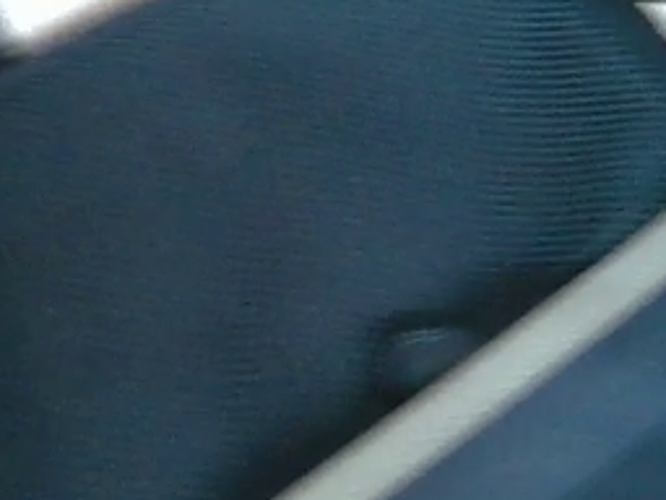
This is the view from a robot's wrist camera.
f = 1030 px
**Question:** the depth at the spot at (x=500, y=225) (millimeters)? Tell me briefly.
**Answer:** The camera is 213 millimetres from the spot at (x=500, y=225).

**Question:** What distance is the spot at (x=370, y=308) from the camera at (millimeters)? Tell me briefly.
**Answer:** Close to 202 millimetres.

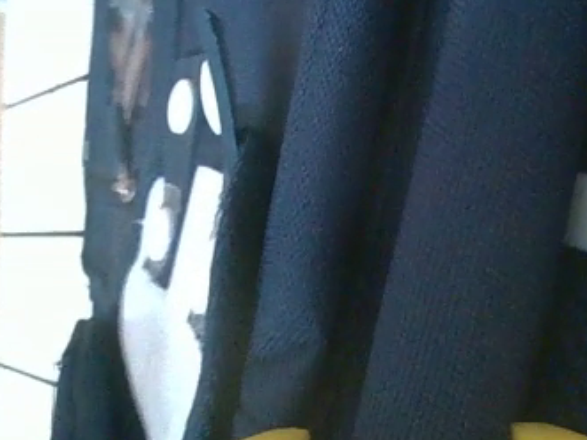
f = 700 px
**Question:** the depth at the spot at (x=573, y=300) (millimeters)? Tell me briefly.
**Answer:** The camera is 90 millimetres from the spot at (x=573, y=300).

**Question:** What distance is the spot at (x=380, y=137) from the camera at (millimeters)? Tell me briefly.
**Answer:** Close to 102 millimetres.

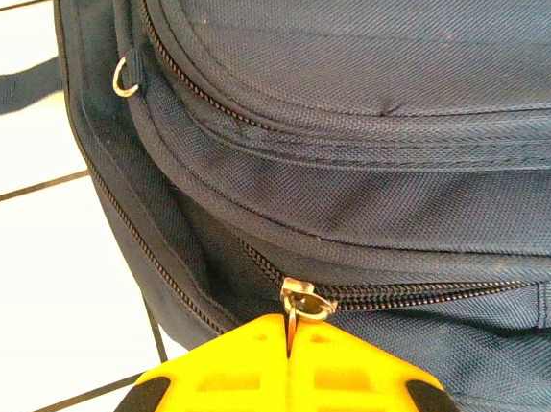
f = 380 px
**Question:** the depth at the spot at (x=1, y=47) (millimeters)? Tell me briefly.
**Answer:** The camera is 195 millimetres from the spot at (x=1, y=47).

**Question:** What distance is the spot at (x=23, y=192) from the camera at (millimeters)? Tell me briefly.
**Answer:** Close to 184 millimetres.

